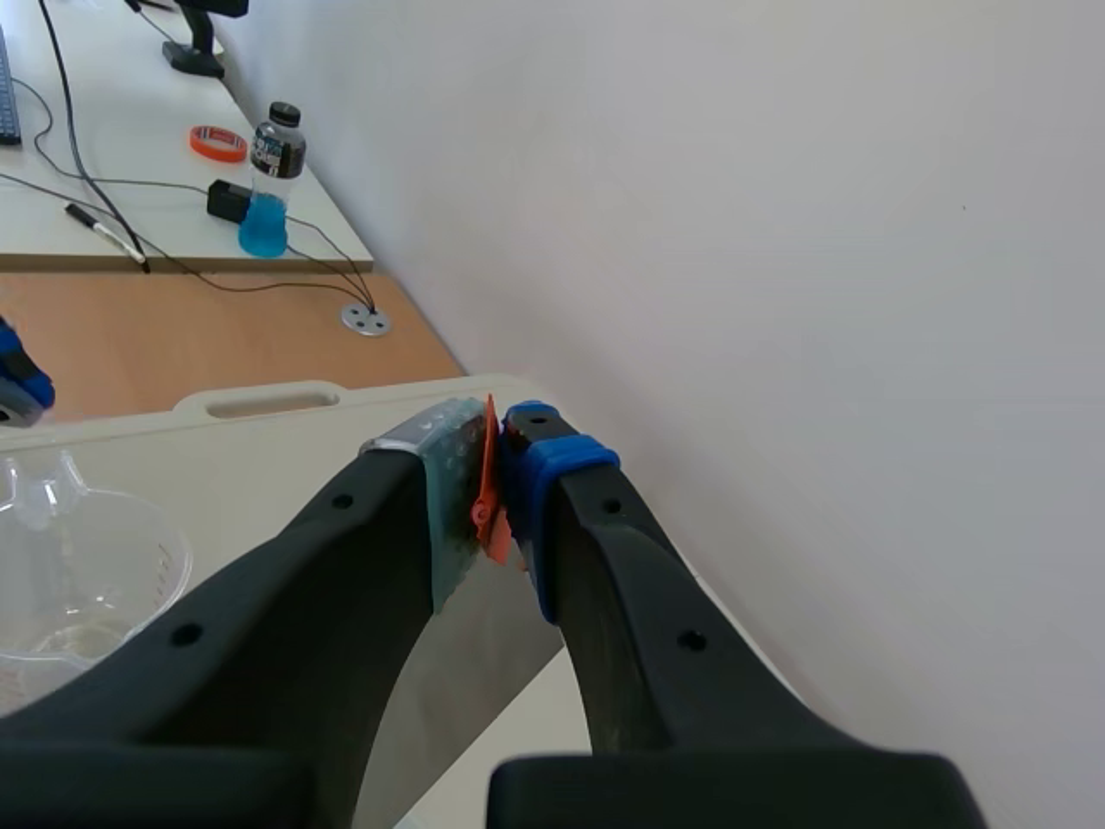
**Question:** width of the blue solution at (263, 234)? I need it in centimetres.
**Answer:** 6.4 cm.

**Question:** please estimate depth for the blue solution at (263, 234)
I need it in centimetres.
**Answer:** 99.7 cm.

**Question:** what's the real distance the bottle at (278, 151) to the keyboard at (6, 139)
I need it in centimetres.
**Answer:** 40.5 cm.

